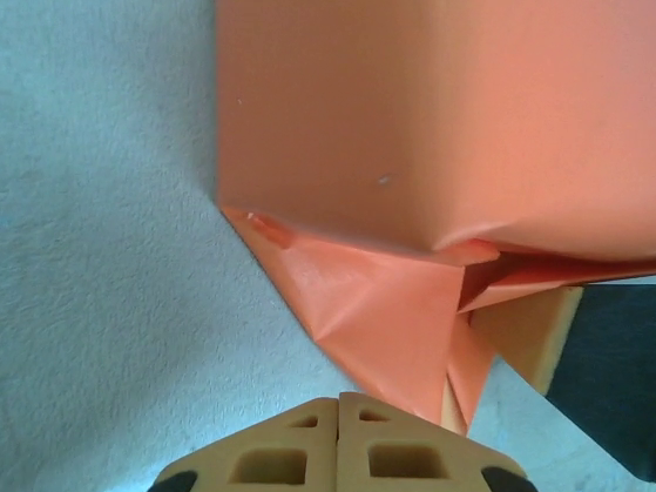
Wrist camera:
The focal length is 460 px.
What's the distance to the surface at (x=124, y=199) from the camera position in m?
0.101
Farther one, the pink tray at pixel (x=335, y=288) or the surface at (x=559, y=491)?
Can't see any pink tray.
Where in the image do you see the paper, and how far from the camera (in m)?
(x=455, y=110), 0.057 m
